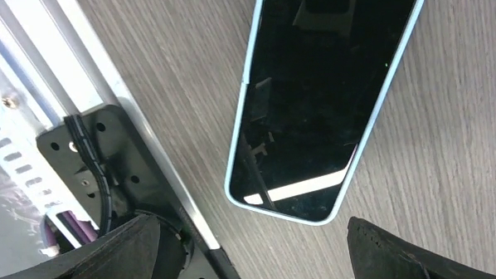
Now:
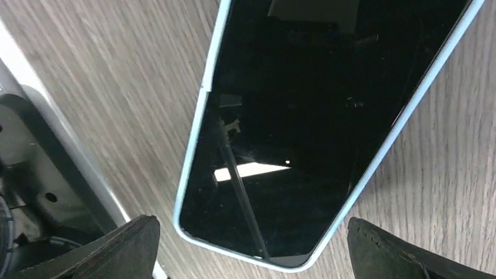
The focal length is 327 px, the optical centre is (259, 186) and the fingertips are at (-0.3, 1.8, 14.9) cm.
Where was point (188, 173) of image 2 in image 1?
[235, 146]
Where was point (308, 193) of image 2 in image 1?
[324, 154]
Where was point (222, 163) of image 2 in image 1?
[259, 137]
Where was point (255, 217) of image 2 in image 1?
[286, 179]
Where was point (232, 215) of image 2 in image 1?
[269, 179]
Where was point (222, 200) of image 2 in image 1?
[261, 167]
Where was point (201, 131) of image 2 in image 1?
[243, 113]
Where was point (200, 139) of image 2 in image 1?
[243, 119]
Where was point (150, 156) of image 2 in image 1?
[205, 141]
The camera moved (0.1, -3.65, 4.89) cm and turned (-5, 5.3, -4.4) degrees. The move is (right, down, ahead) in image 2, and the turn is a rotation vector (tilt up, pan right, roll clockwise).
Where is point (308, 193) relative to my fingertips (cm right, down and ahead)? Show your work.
In image 1: (324, 154)
Lens distortion: small
With the camera's turn undone = (324, 154) rotated by (5, -5.3, 4.4) degrees = (297, 129)
Disparity in y = 129 - 193 = -64 px
Pixels from centre = 129 - 186 = -57 px
Depth = (focal length * move down - pixels from centre * move ahead) / disparity = (327 * (-3.65) - (-57) * 4.89) / (-64) = (-1193.55 - (-278.73)) / (-64) = -914.82 / (-64) = 14.3 cm
Right of the camera = (x - centre x) * depth / focal length = (308 - 259) * 14.3 / 327 = 2.1 cm
Down from the camera = (y - centre y) * depth / focal length = (193 - 186) * 14.3 / 327 = 0.3 cm
Offset = (right, down, depth) - fingertips = (2.1, 0.3, 14.3) - (-0.3, 1.8, 14.9) = (2.4, -1.5, -0.6) cm
Would the fingertips close on that exact spot? maybe
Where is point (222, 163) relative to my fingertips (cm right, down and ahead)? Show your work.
In image 1: (259, 137)
Lens distortion: small
With the camera's turn undone = (259, 137) rotated by (5, -5.3, 4.4) degrees = (233, 106)
Disparity in y = 106 - 163 = -57 px
Pixels from centre = 106 - 186 = -80 px
Depth = (focal length * move down - pixels from centre * move ahead) / disparity = (327 * (-3.65) - (-80) * 4.89) / (-57) = (-1193.55 - (-391.2)) / (-57) = -802.35 / (-57) = 14.1 cm
Right of the camera = (x - centre x) * depth / focal length = (222 - 259) * 14.1 / 327 = -1.6 cm
Down from the camera = (y - centre y) * depth / focal length = (163 - 186) * 14.1 / 327 = -1.0 cm
Offset = (right, down, depth) - fingertips = (-1.6, -1.0, 14.1) - (-0.3, 1.8, 14.9) = (-1.3, -2.8, -0.8) cm
Would the fingertips close on that exact spot? no
